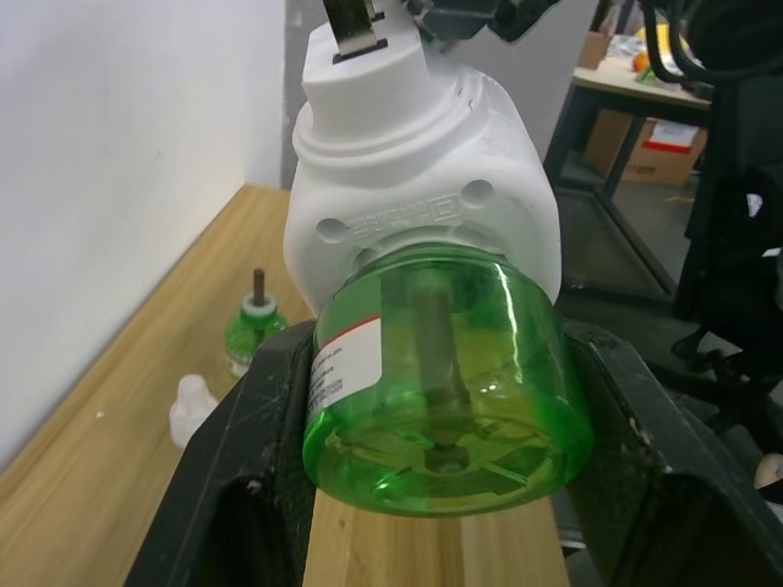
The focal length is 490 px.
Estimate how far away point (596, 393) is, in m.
0.07
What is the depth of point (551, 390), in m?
0.06
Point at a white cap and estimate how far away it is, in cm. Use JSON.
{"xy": [193, 404], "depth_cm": 27.5}
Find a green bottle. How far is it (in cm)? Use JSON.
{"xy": [447, 404], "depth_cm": 6.0}
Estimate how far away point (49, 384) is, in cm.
27.3
